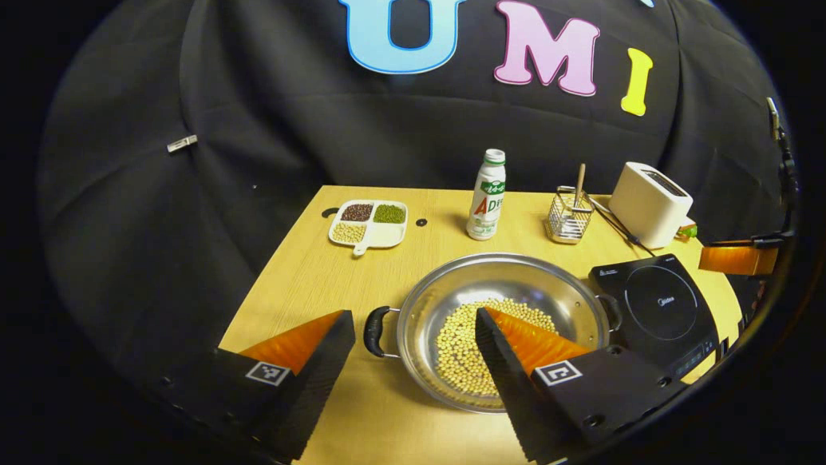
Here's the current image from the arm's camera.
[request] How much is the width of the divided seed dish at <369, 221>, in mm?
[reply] 161 mm.
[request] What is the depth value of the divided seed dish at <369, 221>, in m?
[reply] 0.529 m.
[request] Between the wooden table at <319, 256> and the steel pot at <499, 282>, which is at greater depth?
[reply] The wooden table.
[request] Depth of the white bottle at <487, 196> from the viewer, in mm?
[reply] 456 mm.
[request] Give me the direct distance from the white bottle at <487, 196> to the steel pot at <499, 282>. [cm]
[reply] 18.0 cm.
